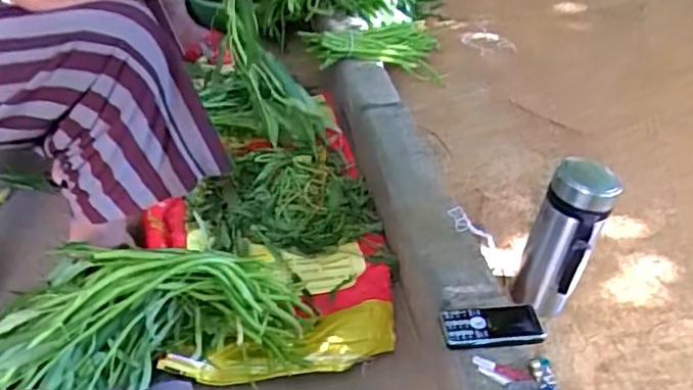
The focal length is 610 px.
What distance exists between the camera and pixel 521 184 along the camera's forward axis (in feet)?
3.85

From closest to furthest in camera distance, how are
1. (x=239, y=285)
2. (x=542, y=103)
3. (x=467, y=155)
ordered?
1. (x=239, y=285)
2. (x=467, y=155)
3. (x=542, y=103)

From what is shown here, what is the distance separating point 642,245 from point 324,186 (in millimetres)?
564

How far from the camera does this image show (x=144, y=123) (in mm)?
767

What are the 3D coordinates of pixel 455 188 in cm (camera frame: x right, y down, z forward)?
(20.2, -1.2, 113.9)

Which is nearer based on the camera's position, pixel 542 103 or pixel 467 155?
pixel 467 155

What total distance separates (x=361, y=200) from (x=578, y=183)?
469 millimetres

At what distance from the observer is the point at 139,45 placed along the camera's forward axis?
69.9 centimetres

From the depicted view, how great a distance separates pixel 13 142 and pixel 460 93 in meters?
0.98

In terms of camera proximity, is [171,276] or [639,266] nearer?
[171,276]

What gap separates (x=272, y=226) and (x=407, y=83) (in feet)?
1.83

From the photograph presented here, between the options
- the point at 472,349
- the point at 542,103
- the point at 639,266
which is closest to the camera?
the point at 472,349

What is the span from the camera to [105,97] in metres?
0.71

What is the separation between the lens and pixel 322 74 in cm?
153.0

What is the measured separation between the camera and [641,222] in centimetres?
108.5

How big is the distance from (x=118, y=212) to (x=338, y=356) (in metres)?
0.37

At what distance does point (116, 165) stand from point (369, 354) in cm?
43.6

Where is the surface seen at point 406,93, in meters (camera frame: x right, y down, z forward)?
(0.140, -0.239, 1.438)

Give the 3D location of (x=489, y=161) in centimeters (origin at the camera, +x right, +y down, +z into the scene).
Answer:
(28.5, -6.6, 122.5)

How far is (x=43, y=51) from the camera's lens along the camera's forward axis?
0.67 m

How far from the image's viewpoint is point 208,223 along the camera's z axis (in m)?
1.08

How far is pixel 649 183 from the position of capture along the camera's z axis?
1186mm

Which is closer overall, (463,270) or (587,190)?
(587,190)
